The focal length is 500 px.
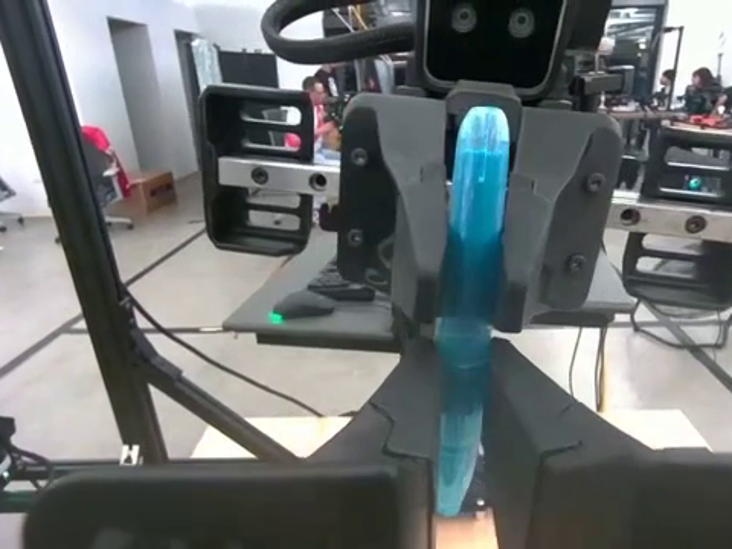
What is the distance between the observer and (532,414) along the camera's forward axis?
0.07 metres

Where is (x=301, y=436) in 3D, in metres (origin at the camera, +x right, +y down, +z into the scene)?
(-0.098, 0.251, 0.771)

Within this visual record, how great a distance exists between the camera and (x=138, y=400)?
0.60m

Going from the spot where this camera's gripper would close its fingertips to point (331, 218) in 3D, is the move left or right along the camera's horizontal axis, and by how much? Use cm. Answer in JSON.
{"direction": "left", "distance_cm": 3.1}

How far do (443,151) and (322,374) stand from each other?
98.34 inches

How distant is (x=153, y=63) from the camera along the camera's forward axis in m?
5.99

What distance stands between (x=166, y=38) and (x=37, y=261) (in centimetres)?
317.0

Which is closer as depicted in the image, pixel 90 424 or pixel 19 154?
pixel 90 424

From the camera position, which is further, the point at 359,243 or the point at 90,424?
the point at 90,424

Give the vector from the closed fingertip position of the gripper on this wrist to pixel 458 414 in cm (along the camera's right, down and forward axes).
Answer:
(-0.2, 0.8, -1.3)

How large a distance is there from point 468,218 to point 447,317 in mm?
20

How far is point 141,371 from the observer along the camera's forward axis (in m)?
0.58

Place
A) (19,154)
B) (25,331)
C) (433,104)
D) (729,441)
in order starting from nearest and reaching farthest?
1. (433,104)
2. (729,441)
3. (25,331)
4. (19,154)

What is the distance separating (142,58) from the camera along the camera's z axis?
595.7cm

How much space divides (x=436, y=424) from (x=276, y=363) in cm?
270.4

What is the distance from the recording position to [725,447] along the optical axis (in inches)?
72.91

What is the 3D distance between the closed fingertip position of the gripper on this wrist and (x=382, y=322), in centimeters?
87.2

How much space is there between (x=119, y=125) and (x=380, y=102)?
6703 millimetres

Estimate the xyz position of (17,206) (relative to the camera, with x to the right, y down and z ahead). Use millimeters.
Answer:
(-3553, -696, 5330)

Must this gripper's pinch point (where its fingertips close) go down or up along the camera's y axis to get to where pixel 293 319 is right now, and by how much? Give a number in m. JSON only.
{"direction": "down", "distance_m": 0.072}

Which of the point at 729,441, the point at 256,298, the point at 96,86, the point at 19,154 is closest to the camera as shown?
the point at 256,298

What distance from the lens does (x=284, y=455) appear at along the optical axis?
2.073 ft

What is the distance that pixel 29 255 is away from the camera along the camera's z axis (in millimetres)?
4608

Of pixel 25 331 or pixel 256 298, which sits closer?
pixel 256 298

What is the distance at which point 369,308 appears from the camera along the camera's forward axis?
103.1cm

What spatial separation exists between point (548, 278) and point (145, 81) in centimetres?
684.3

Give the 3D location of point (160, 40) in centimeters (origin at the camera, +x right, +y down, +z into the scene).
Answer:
(-240.4, -276.7, 602.4)
